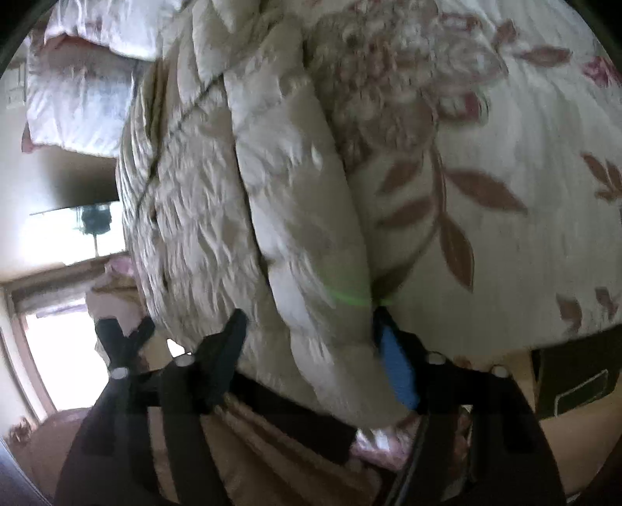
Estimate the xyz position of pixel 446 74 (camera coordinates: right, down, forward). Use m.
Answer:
(0.068, -0.091, 0.079)

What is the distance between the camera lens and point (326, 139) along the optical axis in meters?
0.11

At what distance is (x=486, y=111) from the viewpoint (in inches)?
2.88

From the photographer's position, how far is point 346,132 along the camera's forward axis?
0.12 metres

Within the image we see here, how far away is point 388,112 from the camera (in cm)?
10.5

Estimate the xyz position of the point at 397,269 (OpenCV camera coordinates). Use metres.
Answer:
(0.045, 0.007, 0.119)

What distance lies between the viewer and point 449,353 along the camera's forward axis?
0.349ft

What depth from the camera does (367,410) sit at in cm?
10.6

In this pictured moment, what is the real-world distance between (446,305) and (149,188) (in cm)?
36.1

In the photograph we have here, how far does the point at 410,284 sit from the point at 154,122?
0.31m

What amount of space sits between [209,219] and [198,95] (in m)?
0.11

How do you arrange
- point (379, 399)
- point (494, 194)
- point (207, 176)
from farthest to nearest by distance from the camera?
point (207, 176)
point (379, 399)
point (494, 194)

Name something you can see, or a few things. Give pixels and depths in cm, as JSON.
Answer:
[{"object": "bedspread", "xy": [505, 155], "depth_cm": 7.4}, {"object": "folded strip", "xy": [311, 253], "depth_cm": 10.8}]

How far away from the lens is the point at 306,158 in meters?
0.11

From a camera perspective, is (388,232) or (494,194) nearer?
(494,194)

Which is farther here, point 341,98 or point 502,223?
point 341,98

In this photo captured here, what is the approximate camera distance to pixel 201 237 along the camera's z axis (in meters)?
0.19

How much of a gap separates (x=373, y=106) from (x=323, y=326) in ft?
0.39
